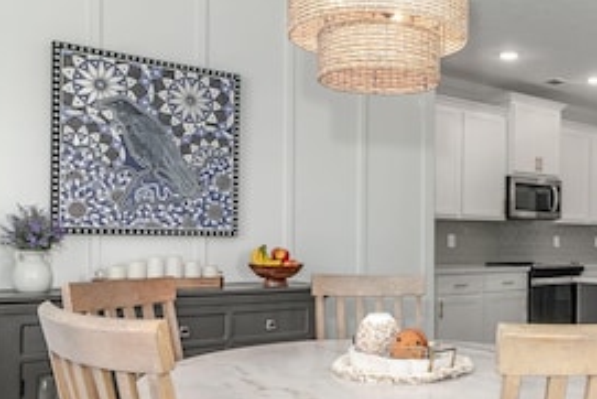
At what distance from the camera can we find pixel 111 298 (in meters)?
2.34

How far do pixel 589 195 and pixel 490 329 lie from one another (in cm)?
226

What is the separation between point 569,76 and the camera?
5788 mm

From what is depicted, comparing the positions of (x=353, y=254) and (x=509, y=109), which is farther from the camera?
(x=509, y=109)

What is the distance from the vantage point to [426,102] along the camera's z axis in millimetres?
4448

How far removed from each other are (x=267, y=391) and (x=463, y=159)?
4.45 metres

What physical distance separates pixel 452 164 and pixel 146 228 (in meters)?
3.02

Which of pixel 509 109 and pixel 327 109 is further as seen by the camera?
pixel 509 109

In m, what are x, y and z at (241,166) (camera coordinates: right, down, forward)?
(-0.27, -0.16, 3.79)

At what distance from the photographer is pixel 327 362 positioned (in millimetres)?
2025

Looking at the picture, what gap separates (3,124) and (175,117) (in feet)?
2.36

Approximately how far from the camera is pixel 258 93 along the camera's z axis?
3.89m

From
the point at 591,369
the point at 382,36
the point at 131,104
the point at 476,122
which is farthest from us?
the point at 476,122

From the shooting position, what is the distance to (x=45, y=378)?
9.63 feet

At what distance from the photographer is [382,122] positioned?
425 centimetres

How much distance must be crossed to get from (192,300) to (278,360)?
3.73 feet

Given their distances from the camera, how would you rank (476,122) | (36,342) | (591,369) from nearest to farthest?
(591,369) → (36,342) → (476,122)

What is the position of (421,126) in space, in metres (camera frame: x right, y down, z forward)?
(0.82, -0.48, 4.43)

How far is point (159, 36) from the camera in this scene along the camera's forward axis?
144 inches

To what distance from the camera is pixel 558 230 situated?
6.81m

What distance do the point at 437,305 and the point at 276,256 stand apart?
2.10 m

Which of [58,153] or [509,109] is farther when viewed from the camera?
[509,109]

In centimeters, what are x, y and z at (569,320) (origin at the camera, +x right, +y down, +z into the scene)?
(257, 114, 596)
